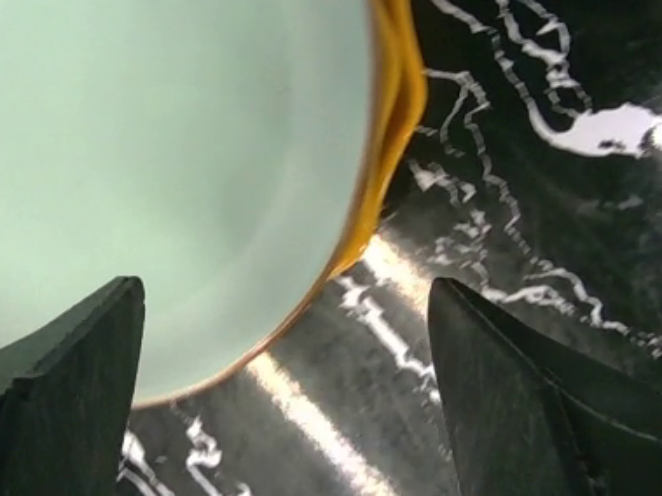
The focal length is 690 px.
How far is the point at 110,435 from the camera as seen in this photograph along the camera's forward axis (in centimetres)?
12.4

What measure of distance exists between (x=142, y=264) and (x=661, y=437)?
0.168m

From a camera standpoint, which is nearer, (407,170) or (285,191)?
(285,191)

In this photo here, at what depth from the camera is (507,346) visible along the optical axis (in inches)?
4.10

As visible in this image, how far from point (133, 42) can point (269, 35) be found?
4.3cm

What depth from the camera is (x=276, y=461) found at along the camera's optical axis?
289 mm

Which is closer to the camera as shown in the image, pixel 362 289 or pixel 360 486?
pixel 362 289

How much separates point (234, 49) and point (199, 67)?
0.040 ft

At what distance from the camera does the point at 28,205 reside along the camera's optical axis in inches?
8.27

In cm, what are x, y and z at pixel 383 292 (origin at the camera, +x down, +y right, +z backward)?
(1.5, 1.8, -24.4)

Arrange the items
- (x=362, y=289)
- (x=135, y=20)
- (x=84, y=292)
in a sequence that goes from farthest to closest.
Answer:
(x=362, y=289) → (x=84, y=292) → (x=135, y=20)

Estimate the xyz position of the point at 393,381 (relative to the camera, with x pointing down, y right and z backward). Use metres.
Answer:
(0.049, 0.023, -0.255)

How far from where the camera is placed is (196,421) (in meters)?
0.297

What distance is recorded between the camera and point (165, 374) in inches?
8.03

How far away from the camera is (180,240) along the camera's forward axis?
0.204 m

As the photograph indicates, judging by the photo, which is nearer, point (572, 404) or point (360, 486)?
point (572, 404)

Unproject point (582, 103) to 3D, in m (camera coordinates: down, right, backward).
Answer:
(-0.042, 0.073, -0.200)

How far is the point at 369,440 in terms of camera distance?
0.268 meters

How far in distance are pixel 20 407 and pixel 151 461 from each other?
0.251 m

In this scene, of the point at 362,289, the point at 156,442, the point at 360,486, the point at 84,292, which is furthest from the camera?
the point at 156,442

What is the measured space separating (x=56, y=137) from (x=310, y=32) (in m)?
0.089

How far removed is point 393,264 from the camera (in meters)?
0.239

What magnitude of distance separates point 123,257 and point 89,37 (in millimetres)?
67
